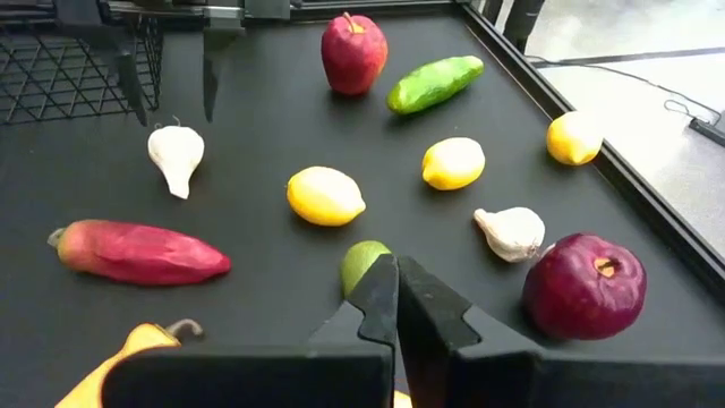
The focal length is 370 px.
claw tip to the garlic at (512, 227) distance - 0.233 m
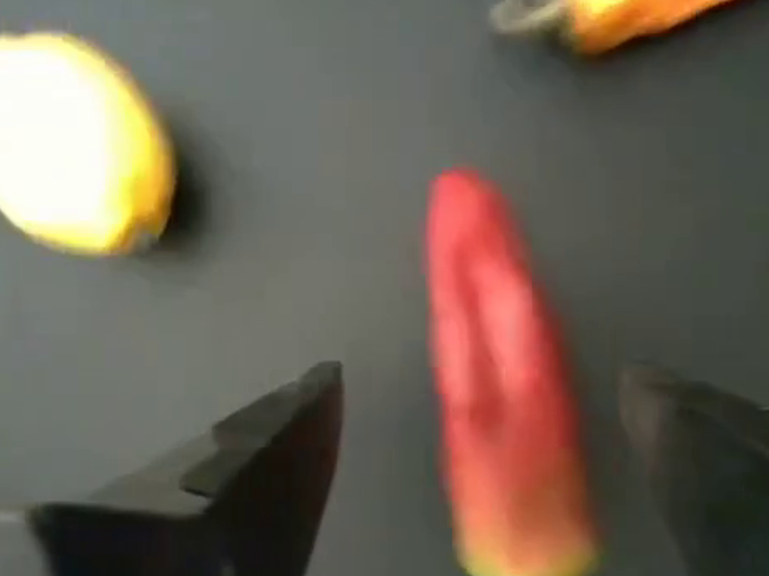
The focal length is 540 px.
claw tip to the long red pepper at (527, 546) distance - 0.057 m
